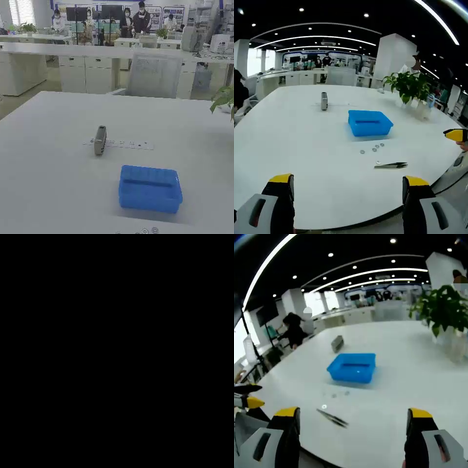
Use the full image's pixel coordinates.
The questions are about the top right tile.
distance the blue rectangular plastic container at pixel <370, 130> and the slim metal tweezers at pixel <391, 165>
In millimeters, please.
approx. 154 millimeters
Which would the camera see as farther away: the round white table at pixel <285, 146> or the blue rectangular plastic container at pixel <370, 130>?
the blue rectangular plastic container
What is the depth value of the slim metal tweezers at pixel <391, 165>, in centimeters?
approx. 27.6 centimeters
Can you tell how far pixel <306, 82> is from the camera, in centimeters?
approx. 233.7 centimeters
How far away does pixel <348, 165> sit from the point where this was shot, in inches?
approx. 10.6 inches
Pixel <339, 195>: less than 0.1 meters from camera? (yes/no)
no
